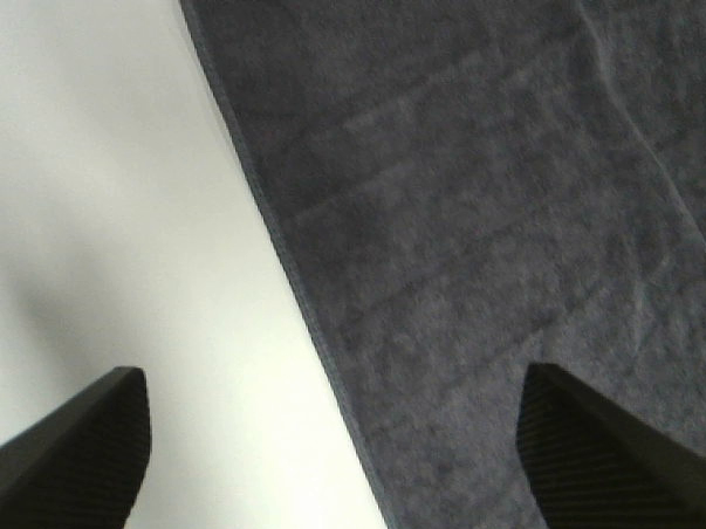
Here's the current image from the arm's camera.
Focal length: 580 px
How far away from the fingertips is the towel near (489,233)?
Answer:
0.201m from the fingertips.
